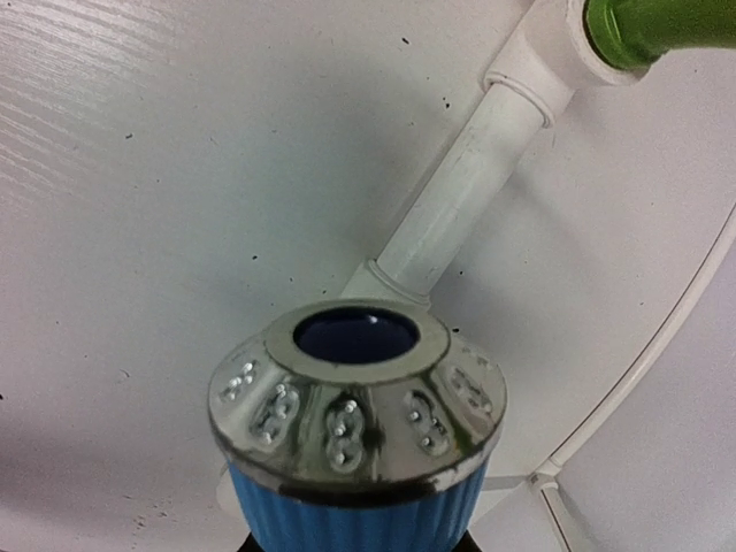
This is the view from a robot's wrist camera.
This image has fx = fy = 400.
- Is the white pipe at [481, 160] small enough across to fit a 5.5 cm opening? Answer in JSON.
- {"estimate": true}
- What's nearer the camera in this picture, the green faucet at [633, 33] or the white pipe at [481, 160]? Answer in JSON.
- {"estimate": "green faucet"}
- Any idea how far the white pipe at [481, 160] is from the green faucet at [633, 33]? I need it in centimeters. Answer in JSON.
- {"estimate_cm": 7.1}
